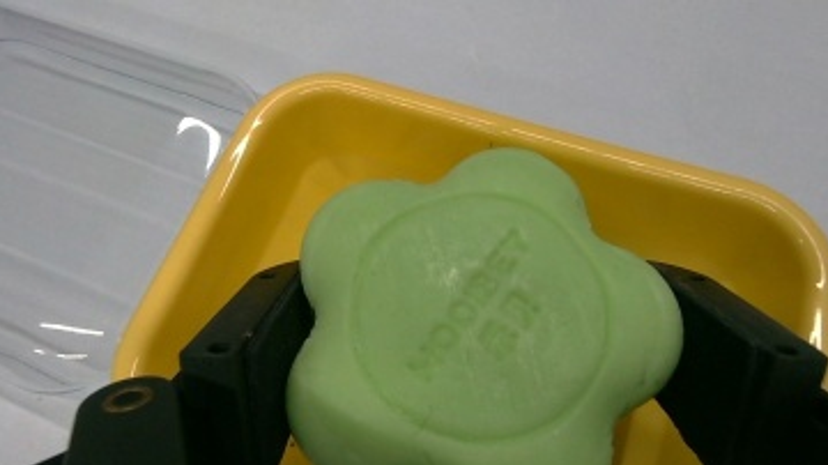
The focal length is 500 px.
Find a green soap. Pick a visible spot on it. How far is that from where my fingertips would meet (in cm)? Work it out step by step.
Where the fingertips would meet: at (470, 314), depth ≈ 11.2 cm
Green soap: at (495, 339), depth ≈ 6.7 cm
Ahead = object depth − fingertip depth = 6.7 − 11.2 = -4.5 cm
Right of the fingertips ≈ 0.0 cm
Down from the fingertips ≈ 0.0 cm
Straight-line distance = √(ahead² + right² + down²) = √((-4.5)² + 0.0² + 0.0²) = 4.5 cm
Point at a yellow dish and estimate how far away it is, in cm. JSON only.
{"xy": [339, 132], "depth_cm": 12.4}
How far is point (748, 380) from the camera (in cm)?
7.0
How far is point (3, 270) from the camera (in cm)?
14.5
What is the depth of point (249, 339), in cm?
7.0
